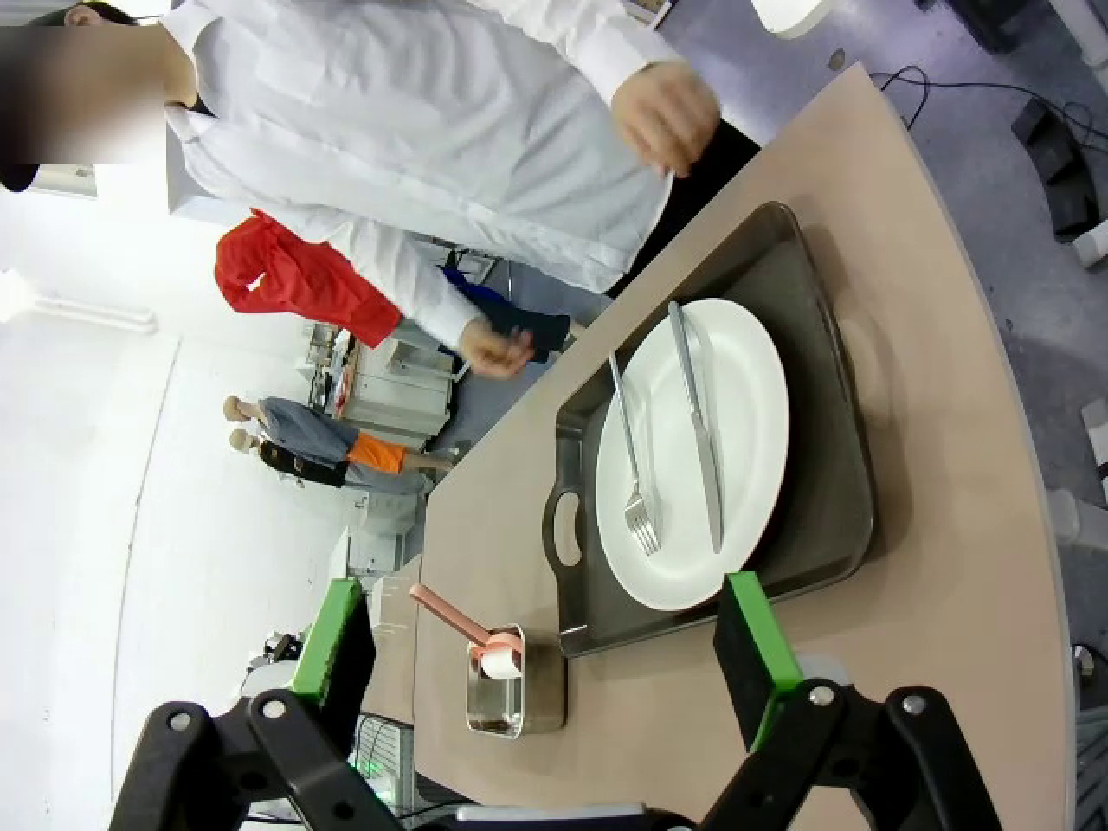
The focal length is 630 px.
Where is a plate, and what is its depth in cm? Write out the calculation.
Location: (736, 362)
Edges: (661, 610), (723, 299)
Size in the image = sqrt((723 - 661)^2 + (610 - 299)^2) = 317 px
Physical size: about 25.5 cm
Depth = focal length * physical size / size in the image = 630 * 25.5 / 317 = 50.7 cm
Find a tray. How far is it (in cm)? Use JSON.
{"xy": [818, 537], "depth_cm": 37.8}
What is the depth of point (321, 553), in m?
5.108
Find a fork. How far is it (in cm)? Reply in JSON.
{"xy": [636, 518], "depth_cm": 54.8}
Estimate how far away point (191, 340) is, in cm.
501.0
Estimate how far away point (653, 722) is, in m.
0.497
